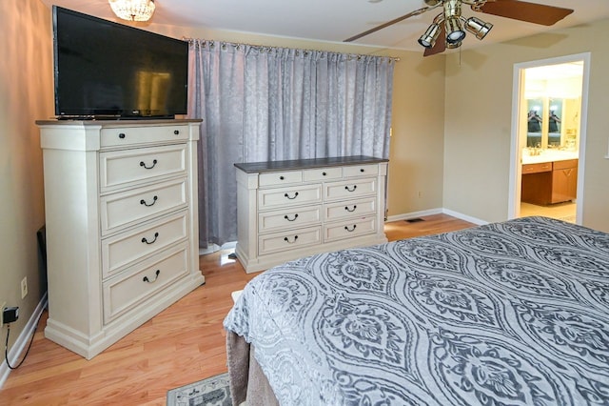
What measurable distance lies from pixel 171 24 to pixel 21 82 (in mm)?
1599

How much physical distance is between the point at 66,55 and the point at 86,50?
14cm

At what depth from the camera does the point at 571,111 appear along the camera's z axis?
6422mm

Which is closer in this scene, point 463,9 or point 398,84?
point 463,9

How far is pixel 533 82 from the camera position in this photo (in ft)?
20.9

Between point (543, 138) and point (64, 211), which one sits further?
point (543, 138)

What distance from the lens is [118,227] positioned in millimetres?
2412

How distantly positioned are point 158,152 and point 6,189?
34.2 inches

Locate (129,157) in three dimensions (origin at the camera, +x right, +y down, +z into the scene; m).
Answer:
(-1.08, -0.28, 2.45)

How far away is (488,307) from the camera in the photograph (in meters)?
1.29

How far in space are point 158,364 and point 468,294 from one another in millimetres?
1724

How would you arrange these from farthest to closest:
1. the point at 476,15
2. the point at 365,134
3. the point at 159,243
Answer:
the point at 365,134
the point at 476,15
the point at 159,243

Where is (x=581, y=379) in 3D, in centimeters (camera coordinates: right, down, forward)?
(65, 42, 93)

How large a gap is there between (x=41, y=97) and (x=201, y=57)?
140 centimetres

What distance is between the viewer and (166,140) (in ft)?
8.94

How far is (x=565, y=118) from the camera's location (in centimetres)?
646

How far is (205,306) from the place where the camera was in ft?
9.52

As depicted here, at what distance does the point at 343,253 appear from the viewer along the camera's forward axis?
71.7 inches

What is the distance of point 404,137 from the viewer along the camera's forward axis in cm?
516

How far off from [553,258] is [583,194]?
9.08 feet

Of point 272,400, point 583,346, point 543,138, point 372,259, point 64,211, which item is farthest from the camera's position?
point 543,138

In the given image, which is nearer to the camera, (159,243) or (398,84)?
(159,243)

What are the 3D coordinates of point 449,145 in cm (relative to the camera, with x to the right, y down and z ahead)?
(200, -79, 543)
